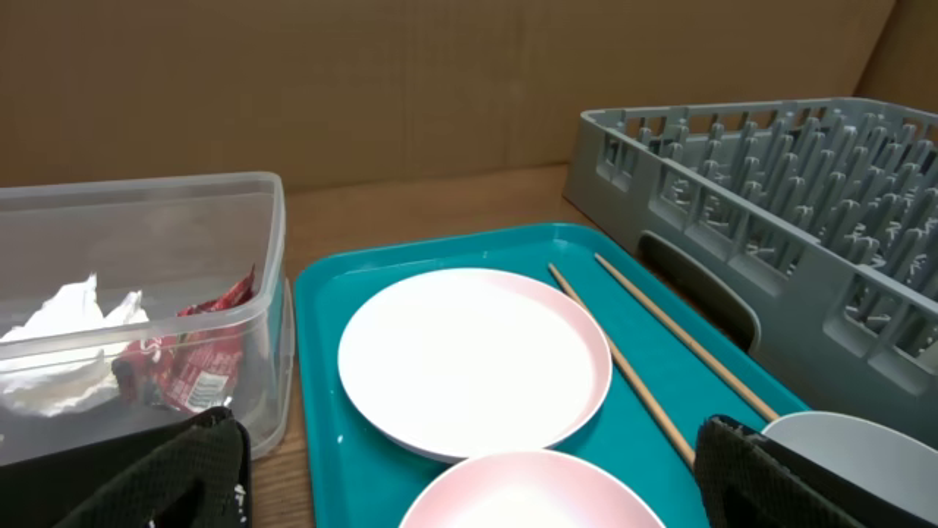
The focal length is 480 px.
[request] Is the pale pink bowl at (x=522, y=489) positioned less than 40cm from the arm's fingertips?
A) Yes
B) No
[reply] A)
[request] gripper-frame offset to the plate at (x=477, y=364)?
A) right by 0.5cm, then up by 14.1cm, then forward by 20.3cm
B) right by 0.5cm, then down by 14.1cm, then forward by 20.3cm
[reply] B)
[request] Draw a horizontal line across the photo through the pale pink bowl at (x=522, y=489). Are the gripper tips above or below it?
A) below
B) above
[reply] B)
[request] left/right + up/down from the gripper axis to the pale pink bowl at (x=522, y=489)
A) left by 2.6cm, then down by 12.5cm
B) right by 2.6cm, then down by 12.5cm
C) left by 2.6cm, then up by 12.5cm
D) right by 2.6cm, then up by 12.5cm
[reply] B)
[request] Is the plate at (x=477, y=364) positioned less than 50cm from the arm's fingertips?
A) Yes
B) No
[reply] A)
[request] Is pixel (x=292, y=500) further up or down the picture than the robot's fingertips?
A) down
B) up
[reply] A)
